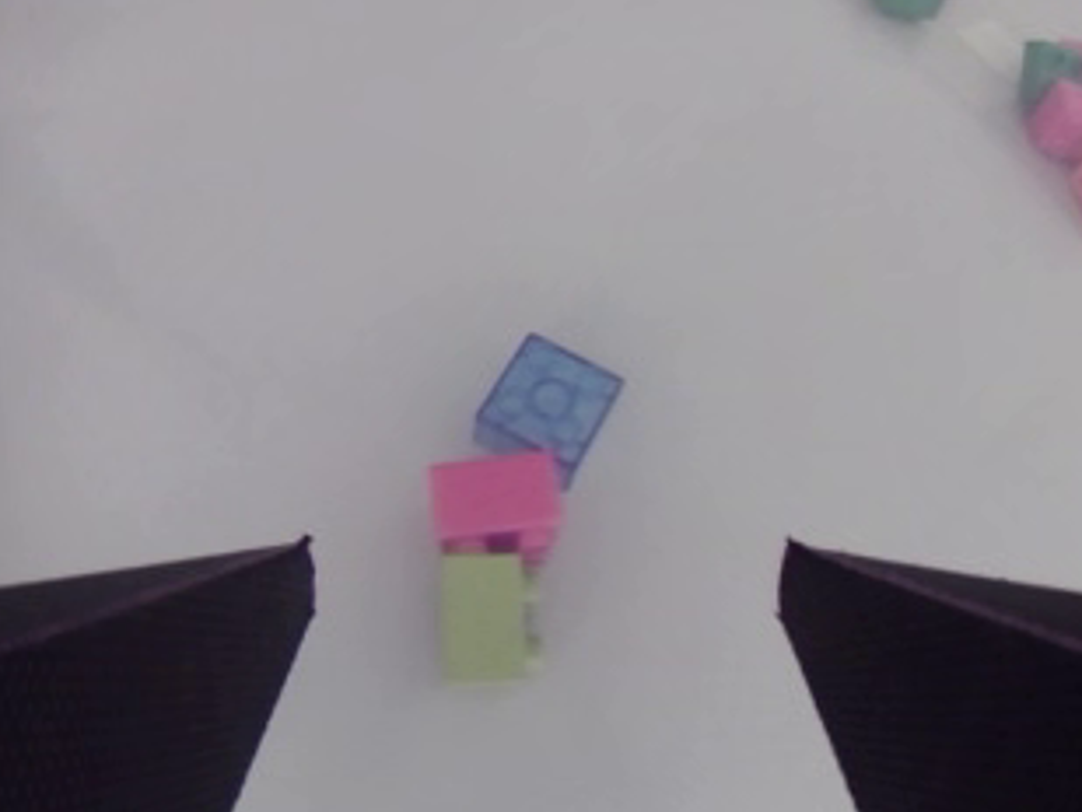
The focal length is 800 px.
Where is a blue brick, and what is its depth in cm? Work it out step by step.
Pixel: (548, 400)
Endpoints: (496, 383), (598, 437)
Apparent size = sqrt((598 - 496)^2 + (437 - 383)^2) = 115 px
Physical size ≈ 3.2 cm
Depth = focal length * physical size / apparent size = 800 * 3.2 / 115 = 22.3 cm
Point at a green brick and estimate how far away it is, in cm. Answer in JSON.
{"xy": [488, 621], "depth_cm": 18.1}
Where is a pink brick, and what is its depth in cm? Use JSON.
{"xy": [491, 502], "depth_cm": 19.5}
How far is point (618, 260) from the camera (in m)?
0.268
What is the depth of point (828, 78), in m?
0.324
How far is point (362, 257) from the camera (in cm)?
25.9
